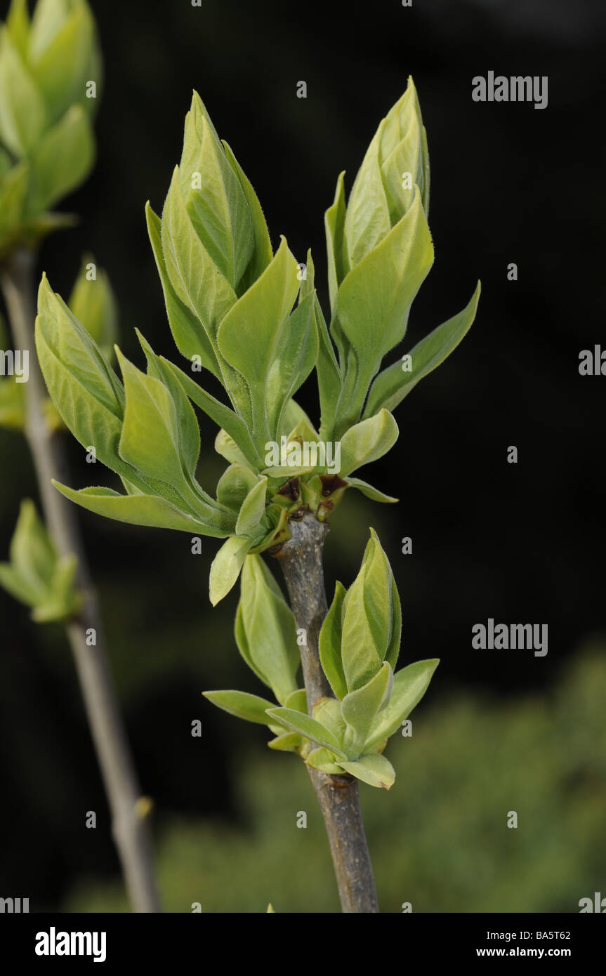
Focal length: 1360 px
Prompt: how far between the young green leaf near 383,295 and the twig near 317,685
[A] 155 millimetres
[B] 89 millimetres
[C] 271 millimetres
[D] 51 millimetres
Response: D

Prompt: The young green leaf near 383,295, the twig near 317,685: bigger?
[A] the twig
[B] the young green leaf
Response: A

